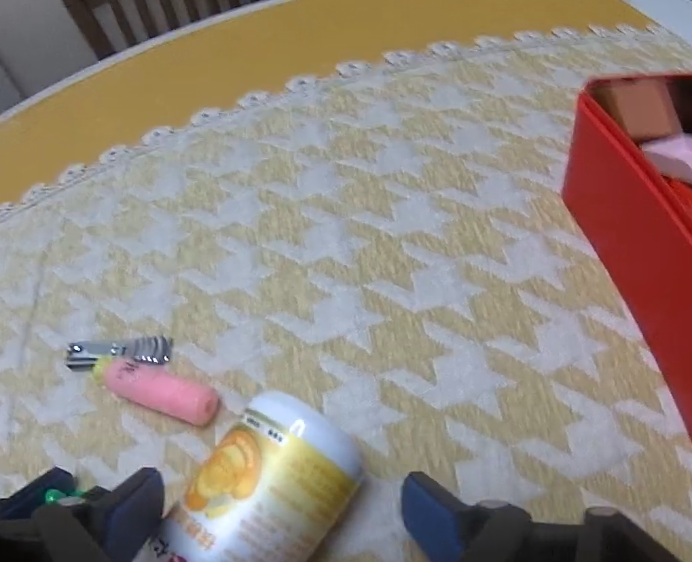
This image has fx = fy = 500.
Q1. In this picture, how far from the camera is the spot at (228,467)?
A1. approx. 124 millimeters

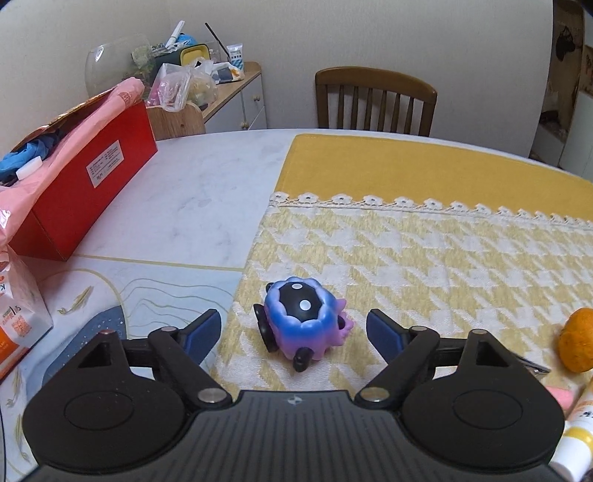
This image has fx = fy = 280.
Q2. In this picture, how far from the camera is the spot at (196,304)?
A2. approx. 215 millimeters

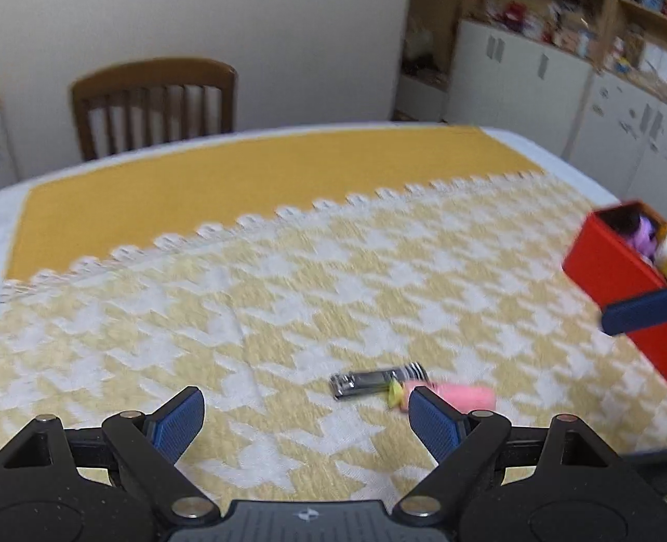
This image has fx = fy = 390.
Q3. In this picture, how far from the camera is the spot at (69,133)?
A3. approx. 840 millimeters

